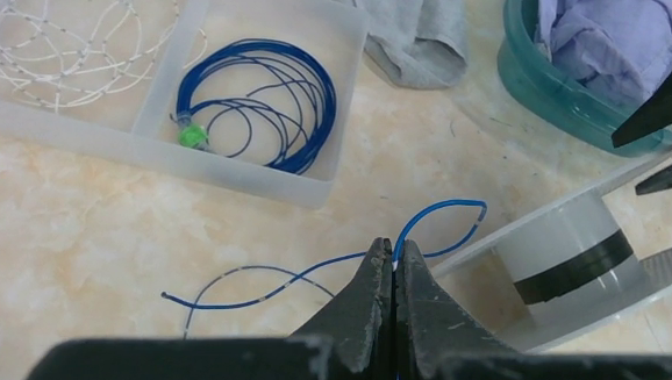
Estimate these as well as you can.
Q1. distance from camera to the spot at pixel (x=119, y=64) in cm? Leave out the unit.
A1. 43.5

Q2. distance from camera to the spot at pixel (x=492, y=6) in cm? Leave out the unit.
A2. 54.8

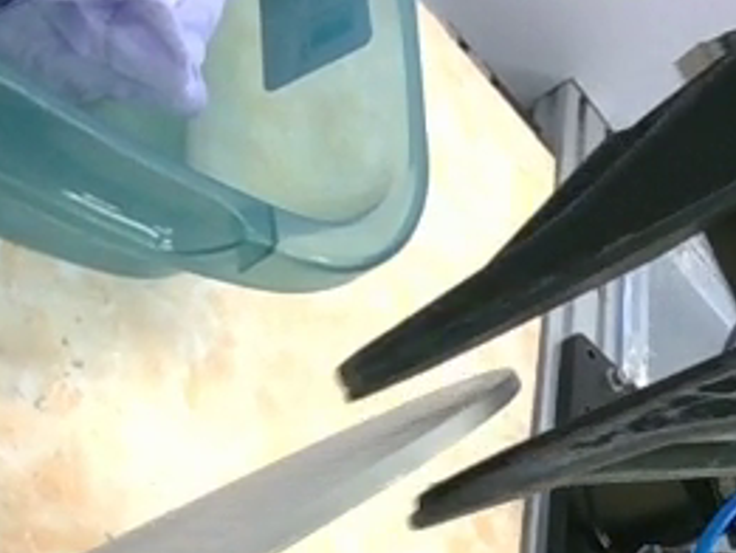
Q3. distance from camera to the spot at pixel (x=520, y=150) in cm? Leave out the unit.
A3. 70.9

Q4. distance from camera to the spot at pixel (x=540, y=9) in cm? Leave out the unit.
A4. 77.2

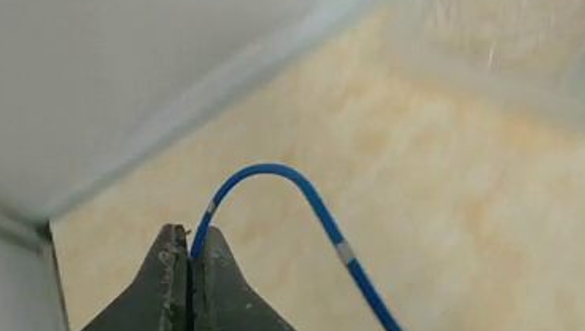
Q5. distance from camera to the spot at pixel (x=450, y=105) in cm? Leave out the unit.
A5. 56.2

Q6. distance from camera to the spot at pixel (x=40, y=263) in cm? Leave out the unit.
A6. 71.1

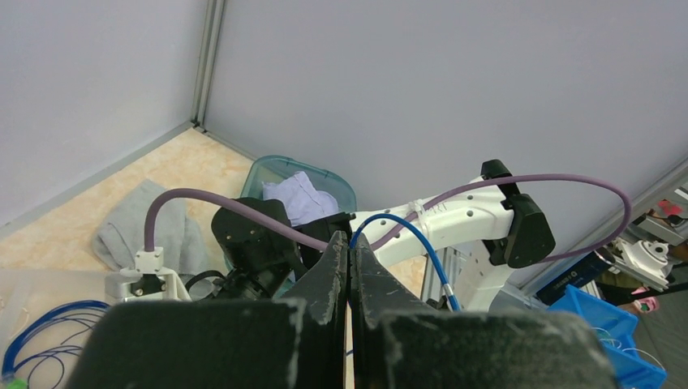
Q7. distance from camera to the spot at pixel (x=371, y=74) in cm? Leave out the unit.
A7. 79.1

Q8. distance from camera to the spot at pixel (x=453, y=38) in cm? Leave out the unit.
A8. 70.4

